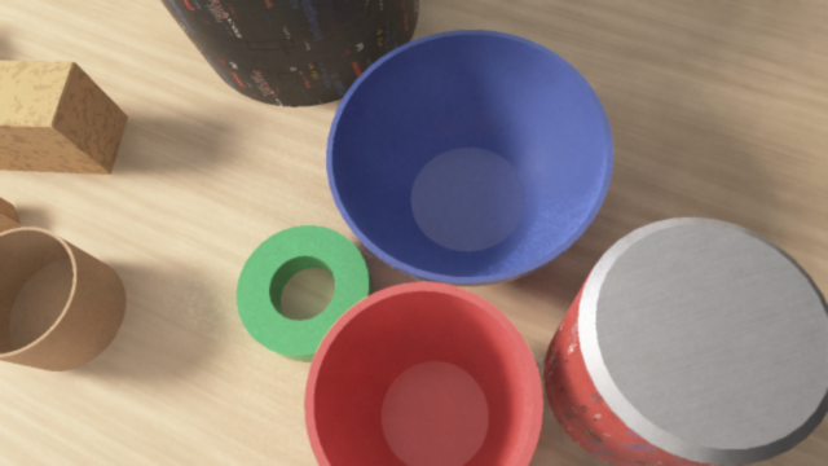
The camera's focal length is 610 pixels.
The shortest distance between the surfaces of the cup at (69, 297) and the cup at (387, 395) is 13 cm.
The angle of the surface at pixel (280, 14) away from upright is 2 degrees.
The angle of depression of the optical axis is 68 degrees.
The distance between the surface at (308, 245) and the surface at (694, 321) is 18 cm.
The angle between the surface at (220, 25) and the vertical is 2 degrees.
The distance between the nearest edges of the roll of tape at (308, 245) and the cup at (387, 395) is 2 cm.
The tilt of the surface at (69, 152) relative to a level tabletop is 90 degrees.
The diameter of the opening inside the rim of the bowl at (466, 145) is 12 cm.
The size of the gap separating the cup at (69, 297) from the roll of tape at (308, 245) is 7 cm.
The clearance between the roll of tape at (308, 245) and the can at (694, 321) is 9 cm.
